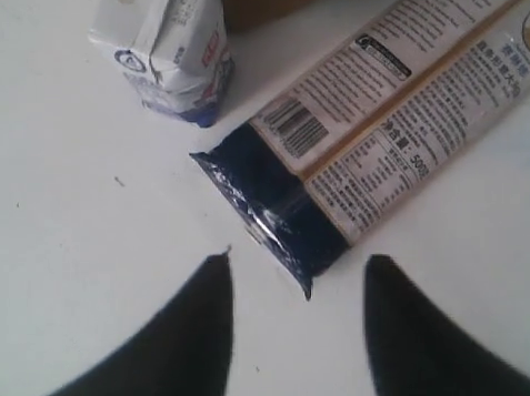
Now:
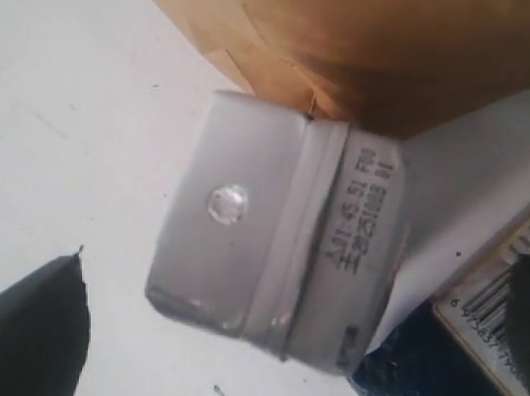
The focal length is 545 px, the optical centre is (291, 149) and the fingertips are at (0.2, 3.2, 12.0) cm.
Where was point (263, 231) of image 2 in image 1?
[143, 7]
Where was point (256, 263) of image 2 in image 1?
[139, 20]
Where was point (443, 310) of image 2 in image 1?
[254, 120]
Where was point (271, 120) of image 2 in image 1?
out of view
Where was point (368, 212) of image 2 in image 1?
[192, 1]
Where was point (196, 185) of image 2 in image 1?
out of view
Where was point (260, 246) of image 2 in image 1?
[141, 13]
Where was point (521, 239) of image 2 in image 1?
[300, 85]
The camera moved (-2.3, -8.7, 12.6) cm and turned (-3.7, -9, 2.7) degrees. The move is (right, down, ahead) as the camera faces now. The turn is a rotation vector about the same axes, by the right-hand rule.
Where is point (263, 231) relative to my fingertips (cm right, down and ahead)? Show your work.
In image 1: (143, 7)
Lens distortion: small
Corrected for the turn = (143, 7) rotated by (3.7, 9, -2.7) degrees = (223, -21)
Parallax in y = -21 - 231 = -252 px
Pixels from centre = -21 - 149 = -170 px
Depth = (focal length * move down - pixels from centre * move ahead) / parallax = (545 * (-8.7) - (-170) * 12.6) / (-252) = (-4741.5 - (-2142)) / (-252) = -2599.5 / (-252) = 10.3 cm
Right of the camera = (x - centre x) * depth / focal length = (263 - 291) * 10.3 / 545 = -0.5 cm
Down from the camera = (y - centre y) * depth / focal length = (231 - 149) * 10.3 / 545 = 1.5 cm
From the fingertips = (right, down, depth) - fingertips = (-0.5, 1.5, 10.3) - (0.2, 3.2, 12.0) = (-0.7, -1.7, -1.7) cm
Would the fingertips close on that exact spot? no
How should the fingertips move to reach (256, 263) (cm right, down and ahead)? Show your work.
In image 1: (139, 20)
Lens distortion: small
Corrected for the turn = (139, 20) rotated by (3.7, 9, -2.7) degrees = (220, -8)
Parallax in y = -8 - 263 = -271 px
Pixels from centre = -8 - 149 = -157 px
Depth = (focal length * move down - pixels from centre * move ahead) / parallax = (545 * (-8.7) - (-157) * 12.6) / (-271) = (-4741.5 - (-1978.2)) / (-271) = -2763.3 / (-271) = 10.2 cm
Right of the camera = (x - centre x) * depth / focal length = (256 - 291) * 10.2 / 545 = -0.7 cm
Down from the camera = (y - centre y) * depth / focal length = (263 - 149) * 10.2 / 545 = 2.1 cm
From the fingertips = (right, down, depth) - fingertips = (-0.7, 2.1, 10.2) - (0.2, 3.2, 12.0) = (-0.9, -1.1, -1.8) cm
Would the fingertips close on that exact spot? maybe
